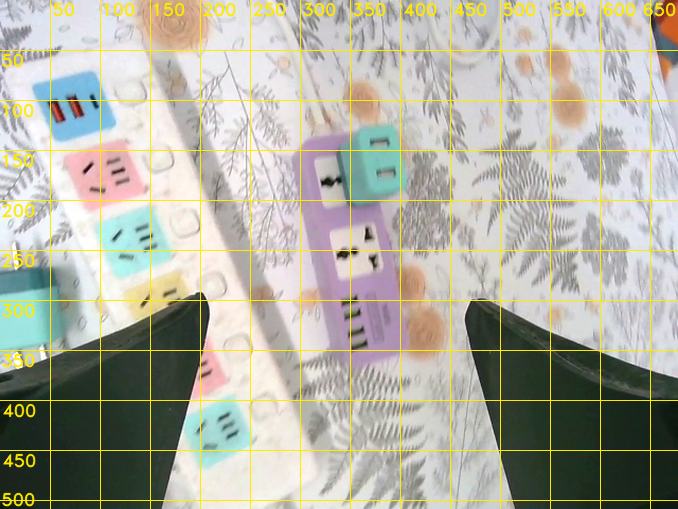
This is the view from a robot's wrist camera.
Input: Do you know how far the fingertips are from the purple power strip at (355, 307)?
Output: approx. 13.7 cm
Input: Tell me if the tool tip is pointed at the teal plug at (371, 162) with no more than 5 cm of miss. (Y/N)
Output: Y
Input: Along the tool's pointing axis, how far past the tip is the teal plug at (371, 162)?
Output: approx. 11.3 cm
